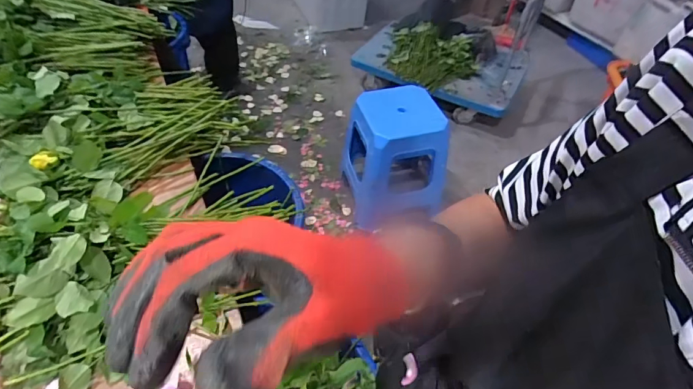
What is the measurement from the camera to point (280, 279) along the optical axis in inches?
7.68

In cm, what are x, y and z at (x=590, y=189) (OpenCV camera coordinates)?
(15.4, -0.3, 26.0)

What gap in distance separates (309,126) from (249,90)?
47.3 cm

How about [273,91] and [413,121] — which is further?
[273,91]

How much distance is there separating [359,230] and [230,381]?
1.561 meters

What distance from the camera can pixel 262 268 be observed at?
7.57 inches

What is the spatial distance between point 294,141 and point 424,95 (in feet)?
2.386

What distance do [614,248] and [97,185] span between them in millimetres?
836

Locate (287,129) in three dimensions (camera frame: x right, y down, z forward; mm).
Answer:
(-315, -343, 2135)

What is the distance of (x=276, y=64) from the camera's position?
271.7cm

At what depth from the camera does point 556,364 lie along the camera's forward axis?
0.813 feet

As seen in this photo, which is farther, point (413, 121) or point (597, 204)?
point (413, 121)

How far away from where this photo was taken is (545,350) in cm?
25.8

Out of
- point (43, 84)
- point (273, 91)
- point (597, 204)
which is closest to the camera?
point (597, 204)

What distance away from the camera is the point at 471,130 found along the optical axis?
254.8 centimetres

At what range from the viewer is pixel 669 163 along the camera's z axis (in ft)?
0.722

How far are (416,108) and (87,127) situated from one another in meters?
1.176

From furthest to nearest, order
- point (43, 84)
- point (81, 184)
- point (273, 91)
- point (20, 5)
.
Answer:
point (273, 91) > point (20, 5) > point (43, 84) > point (81, 184)

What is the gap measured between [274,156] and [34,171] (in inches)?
48.87

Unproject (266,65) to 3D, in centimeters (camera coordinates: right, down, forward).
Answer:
(-52.6, -85.2, 265.7)

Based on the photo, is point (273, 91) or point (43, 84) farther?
point (273, 91)

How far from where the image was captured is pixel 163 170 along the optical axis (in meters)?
0.880

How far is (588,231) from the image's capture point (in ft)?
0.844
